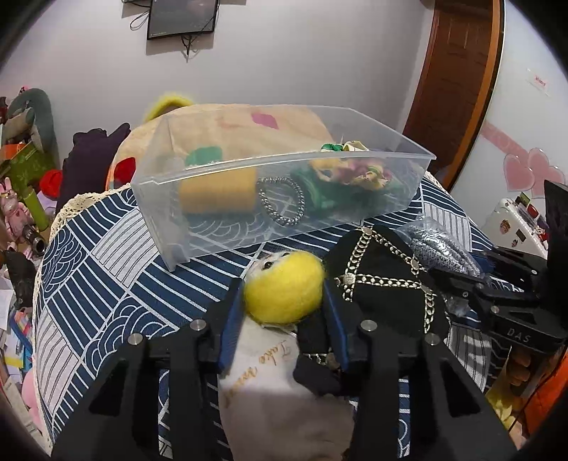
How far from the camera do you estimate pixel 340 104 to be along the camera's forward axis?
1.542 meters

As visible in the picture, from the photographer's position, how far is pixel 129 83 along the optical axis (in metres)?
0.830

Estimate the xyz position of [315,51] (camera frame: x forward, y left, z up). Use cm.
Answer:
(114.3, -21.5, 124.2)

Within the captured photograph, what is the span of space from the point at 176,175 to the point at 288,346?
0.343ft

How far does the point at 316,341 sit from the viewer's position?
0.314 feet

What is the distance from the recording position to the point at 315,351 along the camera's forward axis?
0.300 feet

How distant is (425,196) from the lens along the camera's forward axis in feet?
0.734

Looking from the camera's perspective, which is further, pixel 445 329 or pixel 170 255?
pixel 170 255

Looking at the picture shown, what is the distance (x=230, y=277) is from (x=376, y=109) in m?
2.129

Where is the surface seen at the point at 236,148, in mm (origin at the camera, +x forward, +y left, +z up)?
(256, 60, 102)

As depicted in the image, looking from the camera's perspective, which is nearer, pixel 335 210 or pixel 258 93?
pixel 335 210

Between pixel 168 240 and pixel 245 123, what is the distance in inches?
7.02

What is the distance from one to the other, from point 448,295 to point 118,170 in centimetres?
65.2

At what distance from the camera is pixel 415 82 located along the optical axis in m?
1.515

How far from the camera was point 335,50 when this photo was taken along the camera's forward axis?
1.166 meters

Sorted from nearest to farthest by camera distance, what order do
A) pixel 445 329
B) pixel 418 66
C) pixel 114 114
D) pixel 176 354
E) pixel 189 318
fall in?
pixel 176 354 < pixel 445 329 < pixel 189 318 < pixel 114 114 < pixel 418 66

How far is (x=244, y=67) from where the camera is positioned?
1.091 metres
